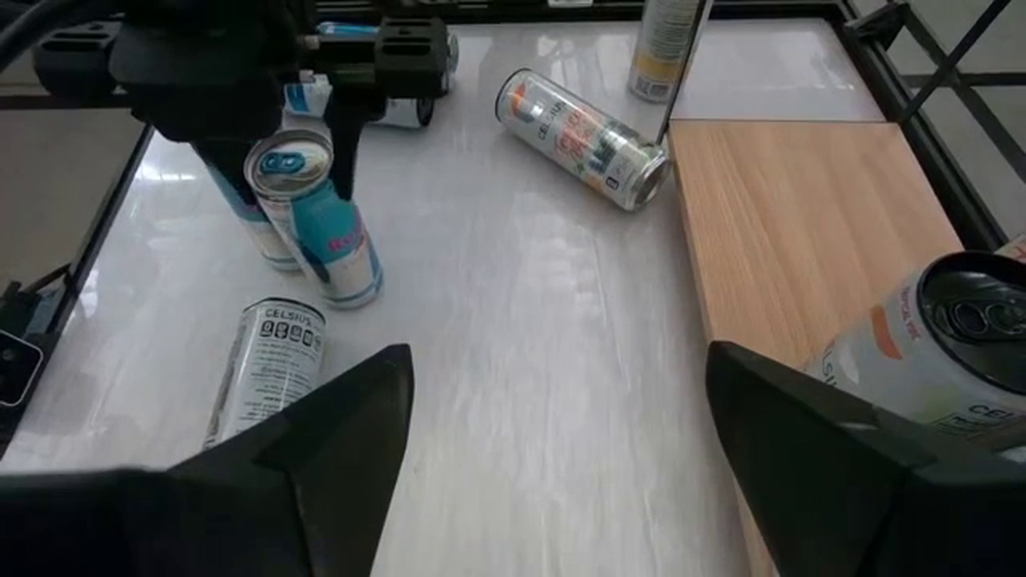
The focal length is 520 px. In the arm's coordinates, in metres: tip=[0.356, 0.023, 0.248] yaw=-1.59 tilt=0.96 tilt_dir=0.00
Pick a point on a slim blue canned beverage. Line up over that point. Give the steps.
Slim blue canned beverage: pixel (315, 218)
Spot straight below the gripper: (537, 551)
Error right in the picture: about -0.131 m
Error up in the picture: about 0.163 m
Picture right, in the arm's axes = (cos(yaw), sin(yaw)) = (cos(-1.59), sin(-1.59)) = (-0.019, -1.000)
Picture up, in the arm's axes = (-sin(yaw), cos(yaw)) = (1.000, -0.019)
Move = error right * picture right + error up * picture up = -0.131 * (-0.019, -1.000) + 0.163 * (1.000, -0.019) = (0.165, 0.128) m
Target = tip + move = (0.356, 0.023) + (0.165, 0.128) = (0.521, 0.151) m
Length of the move = sqrt(0.165^2 + 0.128^2) = 0.209 m
Lined up to begin with (within 0.02 m)? 0.209 >= 0.02, so no
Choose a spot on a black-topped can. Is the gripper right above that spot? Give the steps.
Black-topped can: pixel (927, 358)
Spot straight below the gripper: (537, 551)
Error right in the picture: about 0.127 m
Error up in the picture: about 0.032 m
Picture right, in the arm's axes = (cos(yaw), sin(yaw)) = (cos(-1.59), sin(-1.59)) = (-0.019, -1.000)
Picture up, in the arm's axes = (-sin(yaw), cos(yaw)) = (1.000, -0.019)
Move = error right * picture right + error up * picture up = 0.127 * (-0.019, -1.000) + 0.032 * (1.000, -0.019) = (0.030, -0.128) m
Target = tip + move = (0.356, 0.023) + (0.030, -0.128) = (0.386, -0.105) m
Length of the move = sqrt(0.030^2 + (-0.128)^2) = 0.131 m
Lined up (within 0.02 m)? 0.131 >= 0.02, so no
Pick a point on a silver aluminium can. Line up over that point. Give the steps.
Silver aluminium can: pixel (675, 45)
Spot straight below the gripper: (537, 551)
Error right in the picture: about 0.131 m
Error up in the picture: about 0.395 m
Picture right, in the arm's axes = (cos(yaw), sin(yaw)) = (cos(-1.59), sin(-1.59)) = (-0.019, -1.000)
Picture up, in the arm's axes = (-sin(yaw), cos(yaw)) = (1.000, -0.019)
Move = error right * picture right + error up * picture up = 0.131 * (-0.019, -1.000) + 0.395 * (1.000, -0.019) = (0.393, -0.139) m
Target = tip + move = (0.356, 0.023) + (0.393, -0.139) = (0.749, -0.116) m
Length of the move = sqrt(0.393^2 + (-0.139)^2) = 0.417 m
Lined up to begin with (within 0.02 m)? 0.417 >= 0.02, so no
